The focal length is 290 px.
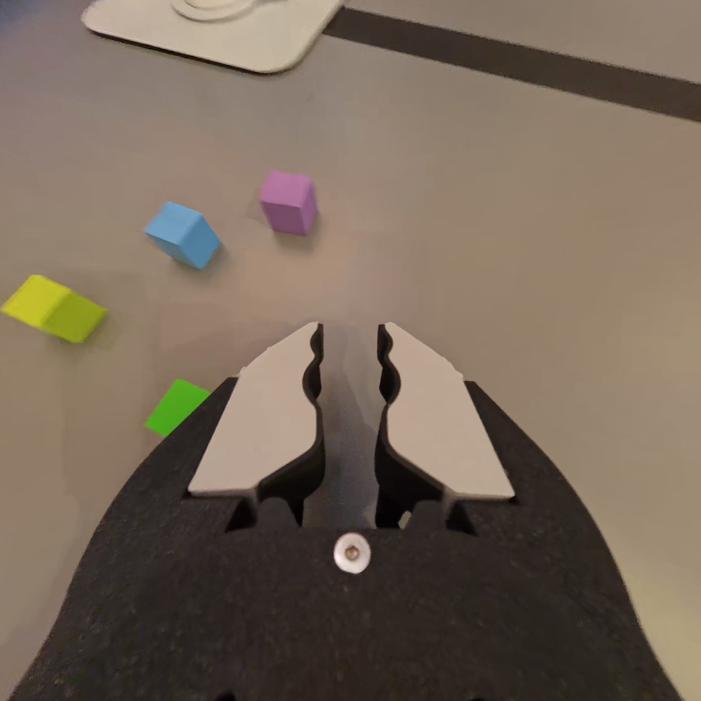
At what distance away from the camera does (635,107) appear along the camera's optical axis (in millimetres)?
227

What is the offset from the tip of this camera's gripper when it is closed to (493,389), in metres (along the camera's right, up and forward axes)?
(0.078, -0.032, 0.018)

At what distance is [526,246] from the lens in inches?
7.49

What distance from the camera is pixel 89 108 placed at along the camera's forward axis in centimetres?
24.9

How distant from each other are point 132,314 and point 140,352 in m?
0.028

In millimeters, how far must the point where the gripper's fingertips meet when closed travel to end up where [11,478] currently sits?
195

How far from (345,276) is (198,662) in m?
0.174

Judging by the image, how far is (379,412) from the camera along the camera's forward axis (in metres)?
0.160

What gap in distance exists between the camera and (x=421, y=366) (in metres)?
0.099

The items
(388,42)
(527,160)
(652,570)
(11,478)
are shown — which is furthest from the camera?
(388,42)

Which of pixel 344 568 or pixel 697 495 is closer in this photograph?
pixel 344 568

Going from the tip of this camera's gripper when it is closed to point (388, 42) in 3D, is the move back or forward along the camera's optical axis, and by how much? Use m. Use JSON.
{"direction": "forward", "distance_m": 0.121}

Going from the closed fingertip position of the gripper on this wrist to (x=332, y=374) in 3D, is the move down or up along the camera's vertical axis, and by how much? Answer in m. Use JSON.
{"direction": "down", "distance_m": 0.024}

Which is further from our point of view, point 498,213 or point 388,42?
point 388,42

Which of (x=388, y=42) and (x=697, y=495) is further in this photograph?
(x=388, y=42)

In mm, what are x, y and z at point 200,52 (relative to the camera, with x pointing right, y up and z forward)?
(-133, 266, 263)

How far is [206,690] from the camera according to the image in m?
0.037

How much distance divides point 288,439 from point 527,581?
2.09 inches

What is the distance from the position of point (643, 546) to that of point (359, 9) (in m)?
0.460

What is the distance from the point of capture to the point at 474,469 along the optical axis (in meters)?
0.067

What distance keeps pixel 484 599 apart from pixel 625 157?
11.79 inches

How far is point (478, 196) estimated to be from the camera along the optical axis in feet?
0.672

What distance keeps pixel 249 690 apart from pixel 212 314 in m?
0.176

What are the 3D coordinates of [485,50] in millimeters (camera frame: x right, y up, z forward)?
(117, 261, 255)

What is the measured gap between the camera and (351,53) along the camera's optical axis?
261 millimetres

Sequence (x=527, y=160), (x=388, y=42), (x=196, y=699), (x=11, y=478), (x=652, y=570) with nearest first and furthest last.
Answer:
(x=196, y=699)
(x=652, y=570)
(x=11, y=478)
(x=527, y=160)
(x=388, y=42)

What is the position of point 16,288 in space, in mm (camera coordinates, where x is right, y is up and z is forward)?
(-219, 40, 193)
